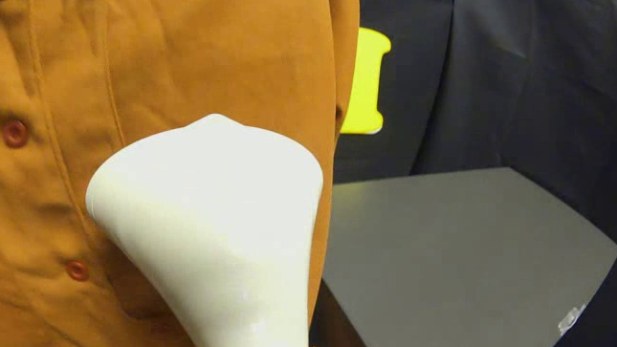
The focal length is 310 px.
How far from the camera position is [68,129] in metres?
0.114

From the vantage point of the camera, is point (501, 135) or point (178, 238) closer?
point (178, 238)

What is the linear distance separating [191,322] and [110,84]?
0.411 feet

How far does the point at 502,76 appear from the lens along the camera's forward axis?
30.98 inches

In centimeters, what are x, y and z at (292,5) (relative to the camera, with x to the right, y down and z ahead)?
(-0.4, -10.5, 14.6)

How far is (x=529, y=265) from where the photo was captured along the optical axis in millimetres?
282

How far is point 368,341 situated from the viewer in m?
0.178

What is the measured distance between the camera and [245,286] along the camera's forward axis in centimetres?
10.1

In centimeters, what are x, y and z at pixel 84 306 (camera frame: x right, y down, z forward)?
(-14.0, 9.1, 14.2)

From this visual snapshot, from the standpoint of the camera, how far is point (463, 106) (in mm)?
911

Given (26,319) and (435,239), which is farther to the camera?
(435,239)

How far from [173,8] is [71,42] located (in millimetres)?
52

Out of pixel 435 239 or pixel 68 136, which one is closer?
pixel 68 136

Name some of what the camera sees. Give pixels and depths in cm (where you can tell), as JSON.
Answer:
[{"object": "orange-brown button-up shirt", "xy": [48, 116], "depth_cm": 10.7}, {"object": "cream-white garment steamer", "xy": [230, 248]}]

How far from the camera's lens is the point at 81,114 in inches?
4.54

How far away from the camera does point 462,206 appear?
353 millimetres

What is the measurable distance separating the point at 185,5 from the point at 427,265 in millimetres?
279

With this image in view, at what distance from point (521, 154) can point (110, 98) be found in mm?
1021
